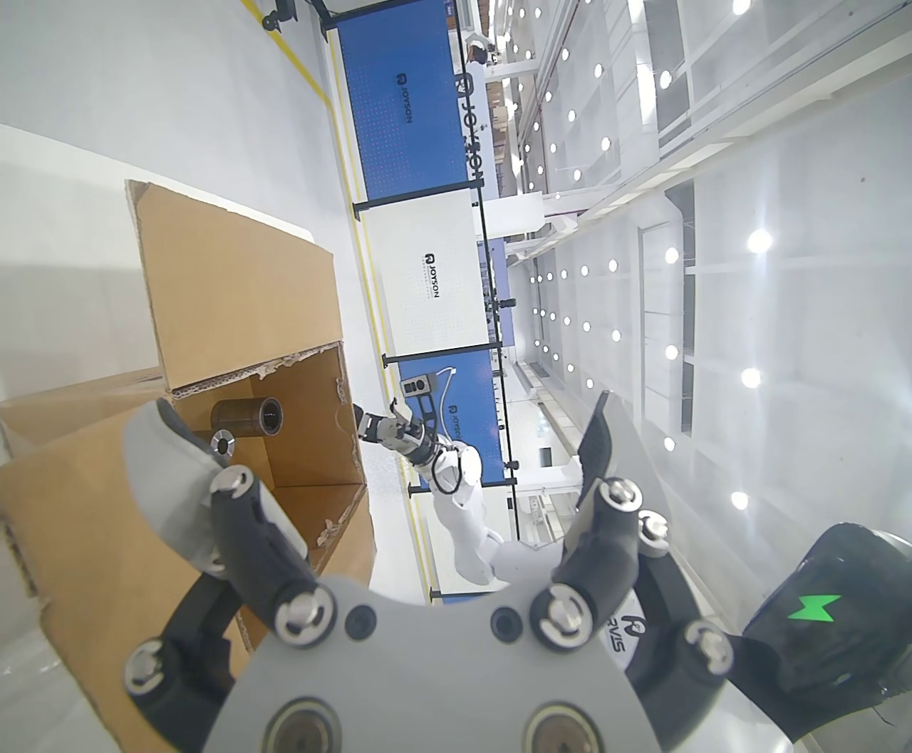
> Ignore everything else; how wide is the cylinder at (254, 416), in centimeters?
about 4.8 cm
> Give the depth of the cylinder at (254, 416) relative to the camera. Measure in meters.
about 0.417 m
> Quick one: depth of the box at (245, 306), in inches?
about 10.1 in
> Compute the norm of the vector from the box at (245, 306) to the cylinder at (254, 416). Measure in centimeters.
about 20.4 cm
